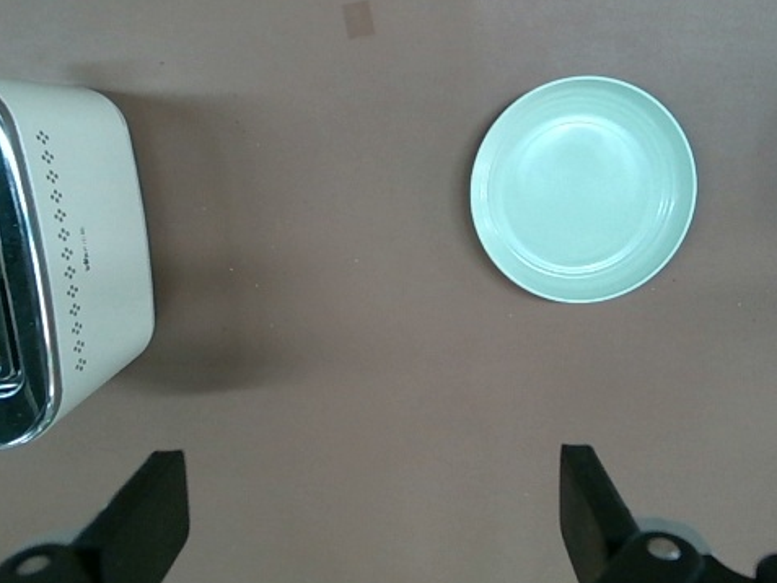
Width-wise, the pale mint-green plate comes in at 0.20m.
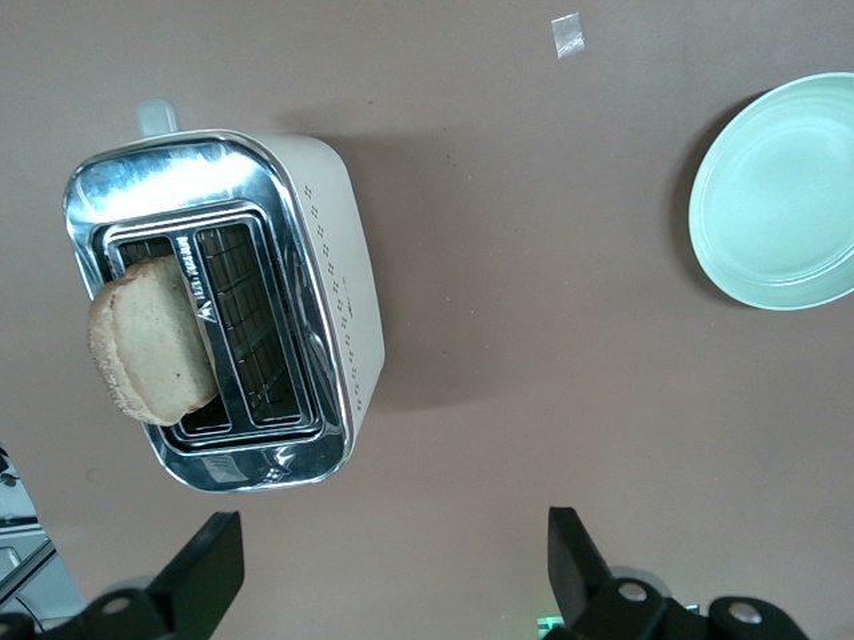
Width-wise, the slice comes in at 0.07m.
